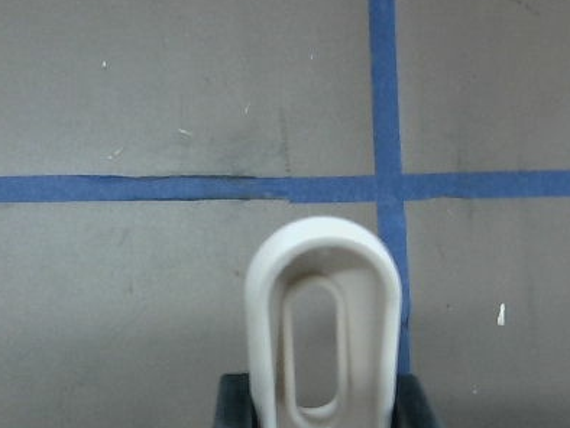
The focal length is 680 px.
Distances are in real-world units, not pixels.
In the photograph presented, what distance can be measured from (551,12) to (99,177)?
18.2cm

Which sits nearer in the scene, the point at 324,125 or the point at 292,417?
the point at 292,417

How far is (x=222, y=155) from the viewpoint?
25.5cm

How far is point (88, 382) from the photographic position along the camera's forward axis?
24.5cm

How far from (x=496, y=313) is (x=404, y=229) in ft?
0.148

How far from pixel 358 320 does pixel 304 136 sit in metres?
0.119

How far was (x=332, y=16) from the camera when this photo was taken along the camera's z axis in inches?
10.26

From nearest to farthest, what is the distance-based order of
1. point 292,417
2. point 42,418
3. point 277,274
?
point 277,274, point 292,417, point 42,418

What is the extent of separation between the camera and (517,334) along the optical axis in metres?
0.245

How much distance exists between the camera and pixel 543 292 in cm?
24.7

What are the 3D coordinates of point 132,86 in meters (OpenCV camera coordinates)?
(-0.058, -0.049, 0.258)

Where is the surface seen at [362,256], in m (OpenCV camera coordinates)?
(0.016, 0.009, 0.139)

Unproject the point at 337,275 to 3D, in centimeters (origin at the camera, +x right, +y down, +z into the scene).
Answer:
(1.1, 1.3, 14.5)

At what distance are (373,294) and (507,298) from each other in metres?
0.122

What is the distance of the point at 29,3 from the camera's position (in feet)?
0.862

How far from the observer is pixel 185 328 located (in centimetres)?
24.7

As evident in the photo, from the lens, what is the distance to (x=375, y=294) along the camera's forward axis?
0.142 meters

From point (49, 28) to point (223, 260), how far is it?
0.112 m

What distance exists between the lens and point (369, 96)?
0.842ft

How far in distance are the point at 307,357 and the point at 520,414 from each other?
3.10 inches

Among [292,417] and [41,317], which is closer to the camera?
[292,417]

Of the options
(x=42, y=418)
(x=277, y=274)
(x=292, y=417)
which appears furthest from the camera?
(x=42, y=418)

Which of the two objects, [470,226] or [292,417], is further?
[470,226]
